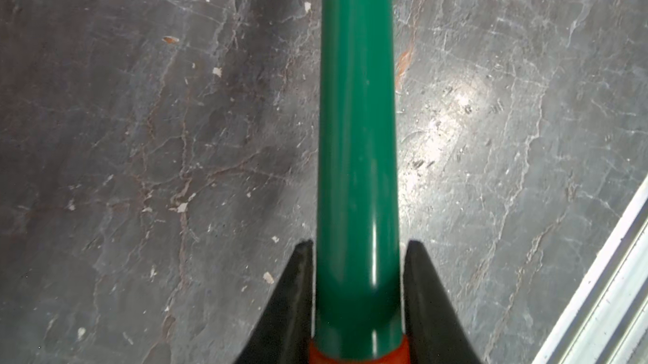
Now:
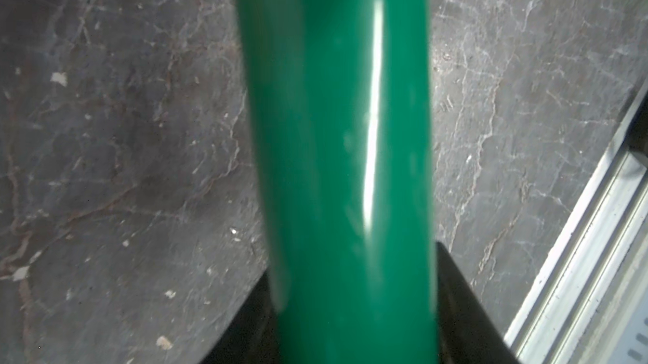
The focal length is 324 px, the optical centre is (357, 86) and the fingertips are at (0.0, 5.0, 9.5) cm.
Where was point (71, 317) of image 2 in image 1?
[209, 245]
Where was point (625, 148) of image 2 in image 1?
out of view
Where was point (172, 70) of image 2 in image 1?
[288, 68]
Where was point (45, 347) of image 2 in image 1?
[192, 265]
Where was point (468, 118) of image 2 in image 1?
[516, 120]
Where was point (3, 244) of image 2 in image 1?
[174, 185]
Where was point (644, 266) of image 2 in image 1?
out of view
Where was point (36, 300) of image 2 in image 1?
[189, 229]
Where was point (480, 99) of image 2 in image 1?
[527, 104]
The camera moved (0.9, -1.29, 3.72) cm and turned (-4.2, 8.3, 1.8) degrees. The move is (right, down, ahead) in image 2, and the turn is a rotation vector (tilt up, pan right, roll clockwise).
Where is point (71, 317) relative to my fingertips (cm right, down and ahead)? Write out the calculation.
Same point in image 1: (209, 245)
Lens distortion: small
With the camera's turn undone = (209, 245) rotated by (4.2, -8.3, -1.8) degrees = (159, 233)
Parallax in x = 159 - 71 = 88 px
Pixels from centre = 159 - 357 = -198 px
Depth = (focal length * move right - pixels from centre * move ahead) / parallax = (324 * 0.9 - (-198) * 3.72) / 88 = (291.6 - (-736.56)) / 88 = 1028.16 / 88 = 11.7 cm
Right of the camera ≈ -10.4 cm
Down from the camera ≈ 7.8 cm
Offset = (right, down, depth) - fingertips = (-10.4, 7.8, 11.7) - (0.0, 5.0, 9.5) = (-10.4, 2.8, 2.2) cm
Between the fingers? no
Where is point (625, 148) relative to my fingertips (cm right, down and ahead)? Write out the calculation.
Same point in image 1: out of view, so can't triangulate
Depth ≈ 19.2 cm
Right of the camera ≈ 15.9 cm
Down from the camera ≈ 3.5 cm
Offset = (right, down, depth) - fingertips = (15.9, 3.5, 19.2) - (0.0, 5.0, 9.5) = (15.9, -1.5, 9.7) cm
Between the fingers? no
